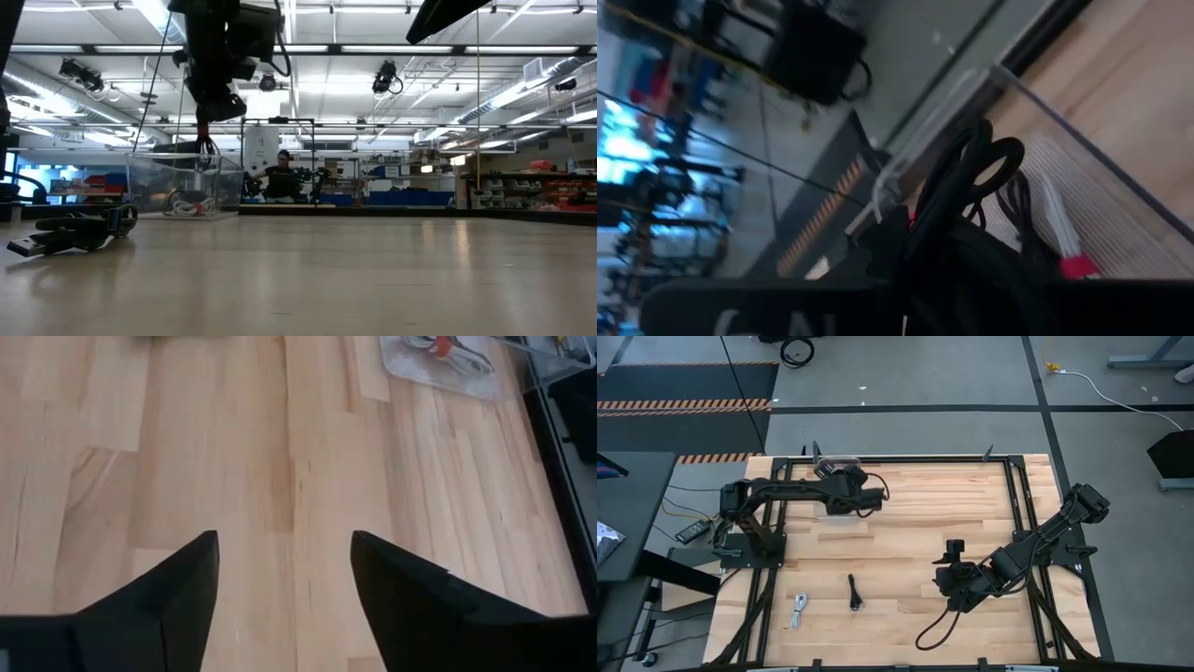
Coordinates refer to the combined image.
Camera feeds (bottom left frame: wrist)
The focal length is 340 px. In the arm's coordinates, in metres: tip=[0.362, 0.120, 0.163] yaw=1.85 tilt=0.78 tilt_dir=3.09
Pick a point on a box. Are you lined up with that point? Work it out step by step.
Box: at (440, 346)
Where the gripper would land, going straight down: (201, 585)
Gap right in the image ≈ 0.285 m
Gap up in the image ≈ 0.303 m
Image right, in the arm's axes = (cos(yaw), sin(yaw)) = (cos(1.85), sin(1.85)) = (-0.276, 0.961)
Image up, in the arm's axes = (-sin(yaw), cos(yaw)) = (-0.961, -0.276)
Move = gap right × image right + gap up × image up = 0.285 × (-0.276, 0.961) + 0.303 × (-0.961, -0.276) = (-0.370, 0.190) m
Goal = tip + move = (0.362, 0.120) + (-0.370, 0.190) = (-0.008, 0.310) m
Length of the move = √((-0.370)² + 0.190²) = 0.416 m
Lined up (within 0.02 m)? 0.416 ≥ 0.02, so no
